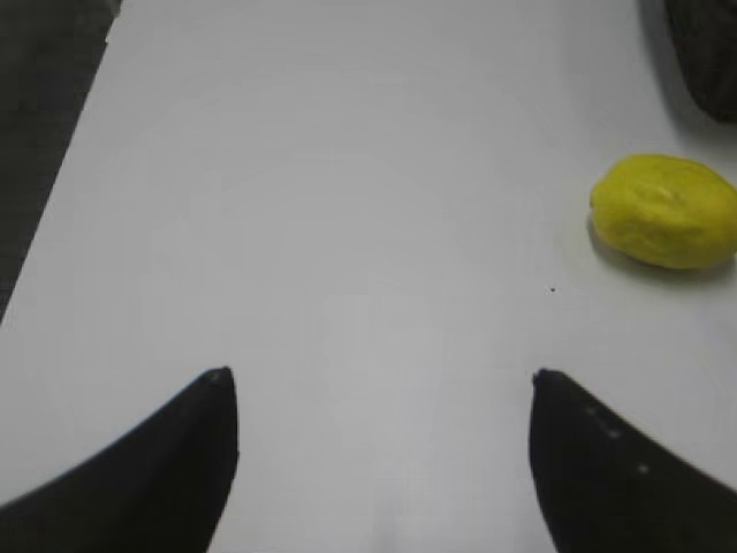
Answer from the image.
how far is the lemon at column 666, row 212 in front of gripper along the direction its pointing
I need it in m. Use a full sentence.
Looking down the gripper's axis, the fingertips are behind the lemon at column 666, row 212 by 0.194 m.
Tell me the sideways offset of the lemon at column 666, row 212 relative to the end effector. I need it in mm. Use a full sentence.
The lateral shift required before the jaws line up with the lemon at column 666, row 212 is 154 mm right.
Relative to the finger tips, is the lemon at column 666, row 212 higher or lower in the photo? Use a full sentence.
The lemon at column 666, row 212 is higher in the photo.
